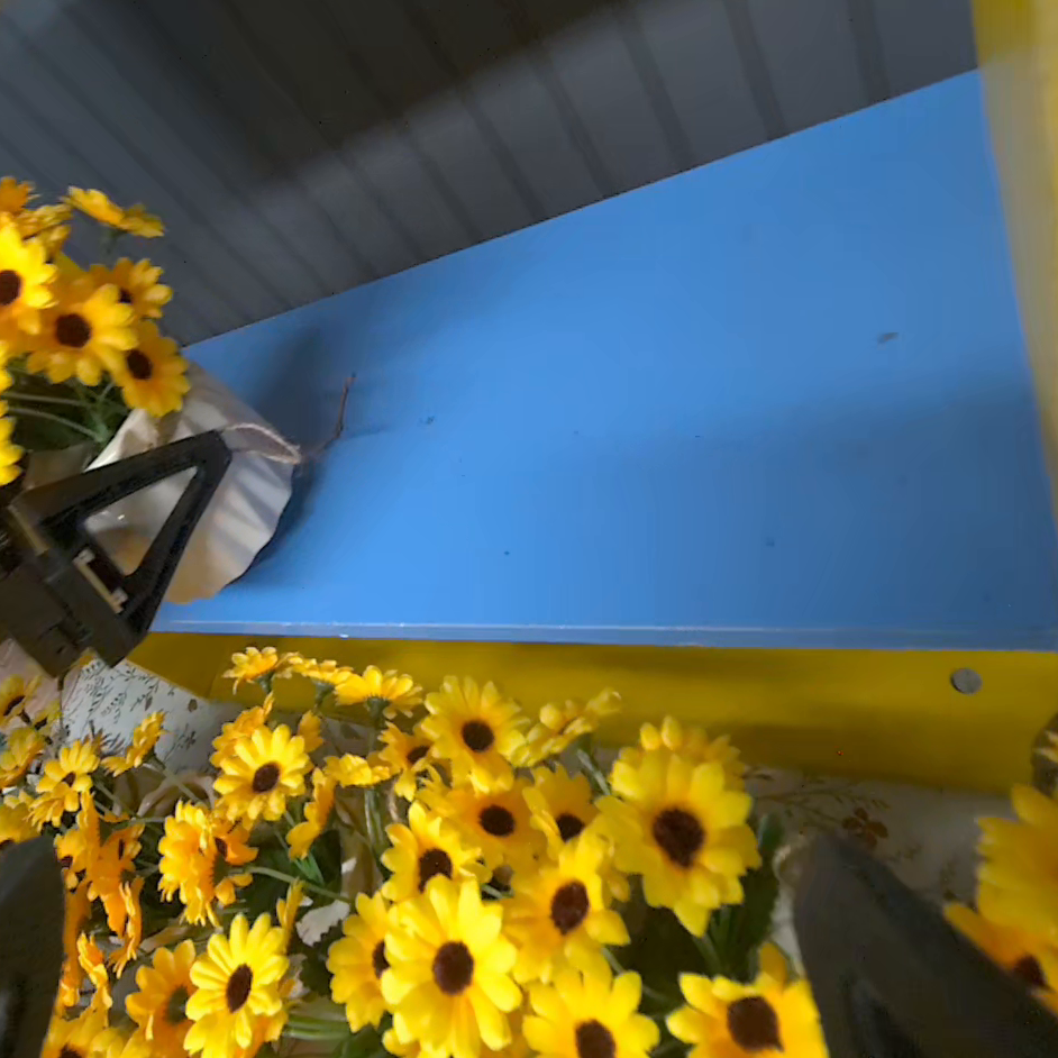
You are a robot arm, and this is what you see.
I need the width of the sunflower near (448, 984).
approx. 37 mm
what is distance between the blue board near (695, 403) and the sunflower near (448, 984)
approx. 185 mm
